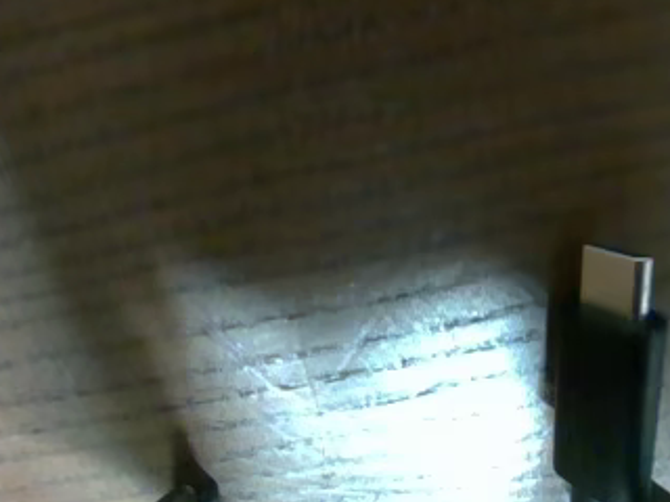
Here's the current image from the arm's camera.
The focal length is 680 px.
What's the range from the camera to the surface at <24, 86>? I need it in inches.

2.6in

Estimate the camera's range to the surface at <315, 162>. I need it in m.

0.069m

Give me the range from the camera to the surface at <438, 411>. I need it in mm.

85mm

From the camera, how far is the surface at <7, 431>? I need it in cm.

8.9cm

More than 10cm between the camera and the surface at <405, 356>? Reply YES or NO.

NO

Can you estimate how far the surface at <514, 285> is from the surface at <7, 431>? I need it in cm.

6.7cm

